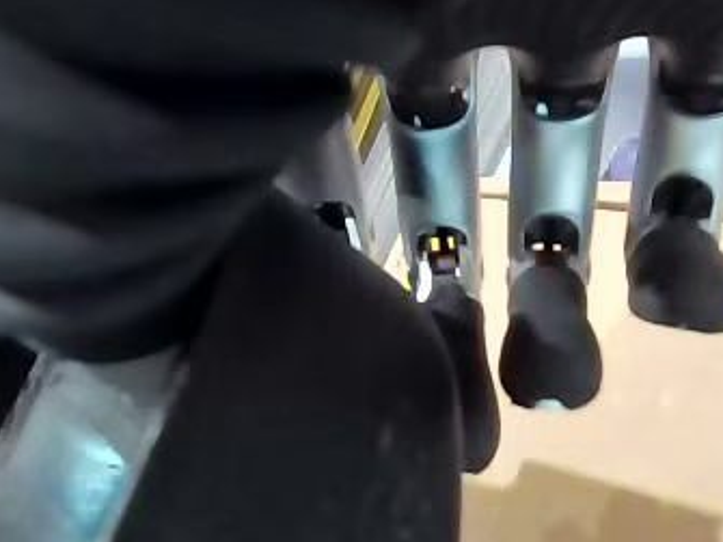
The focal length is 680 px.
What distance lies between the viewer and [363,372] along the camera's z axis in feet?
0.253

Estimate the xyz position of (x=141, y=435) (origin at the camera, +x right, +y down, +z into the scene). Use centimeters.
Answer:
(-1.9, 1.5, 6.2)

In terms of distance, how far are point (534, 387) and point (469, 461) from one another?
0.052 feet

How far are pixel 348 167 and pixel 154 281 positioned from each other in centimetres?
6.7

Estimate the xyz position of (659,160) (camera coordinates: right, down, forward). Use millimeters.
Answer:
(51, -19, 114)

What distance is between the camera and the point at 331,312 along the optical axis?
0.076 meters

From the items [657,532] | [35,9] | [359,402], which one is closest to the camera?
[35,9]

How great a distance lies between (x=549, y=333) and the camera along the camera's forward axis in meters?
0.108

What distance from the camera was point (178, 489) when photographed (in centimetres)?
6.1

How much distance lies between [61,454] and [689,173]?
0.101 m

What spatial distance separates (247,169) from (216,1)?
0.048 ft

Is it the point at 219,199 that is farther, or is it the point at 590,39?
the point at 590,39

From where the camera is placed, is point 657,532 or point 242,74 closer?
point 242,74

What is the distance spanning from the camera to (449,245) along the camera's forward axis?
132mm

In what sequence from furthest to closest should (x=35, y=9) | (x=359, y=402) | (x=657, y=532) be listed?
(x=657, y=532), (x=359, y=402), (x=35, y=9)

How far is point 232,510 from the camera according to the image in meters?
0.063

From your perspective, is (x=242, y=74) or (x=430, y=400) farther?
(x=430, y=400)

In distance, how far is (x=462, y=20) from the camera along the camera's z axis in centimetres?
8.2

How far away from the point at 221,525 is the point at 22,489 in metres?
0.028

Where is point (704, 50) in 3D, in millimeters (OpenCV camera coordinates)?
(46, -30, 91)

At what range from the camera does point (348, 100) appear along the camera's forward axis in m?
0.067

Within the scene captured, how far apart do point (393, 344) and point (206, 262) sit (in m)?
0.026

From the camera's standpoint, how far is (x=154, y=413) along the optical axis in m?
0.062
